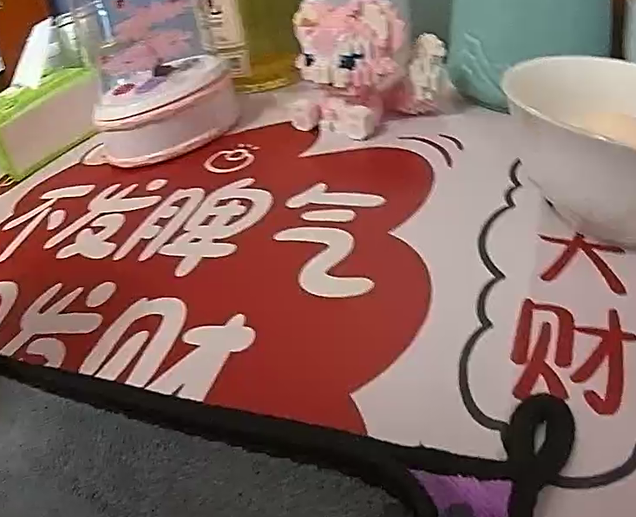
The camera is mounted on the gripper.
viewer distance to the point at column 586, row 16: 0.28 meters
the point at column 411, row 376 compared to the point at column 327, row 222, nearer: the point at column 411, row 376
estimated depth of the point at column 548, row 415: 0.15 meters
distance from the point at column 9, row 496 to the point at column 158, row 193: 0.20 meters
camera distance the point at column 121, row 153 minus the point at column 9, row 496: 0.20 meters
the point at column 158, row 193 depth value: 0.32 meters
